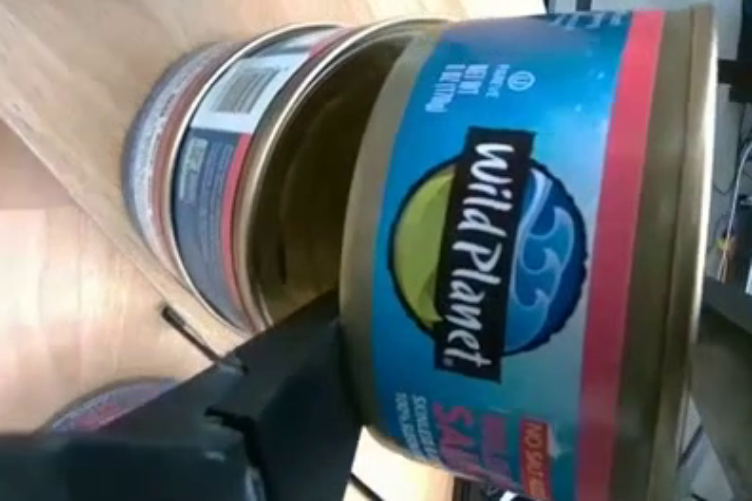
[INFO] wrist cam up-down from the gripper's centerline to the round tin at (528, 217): up 3 cm
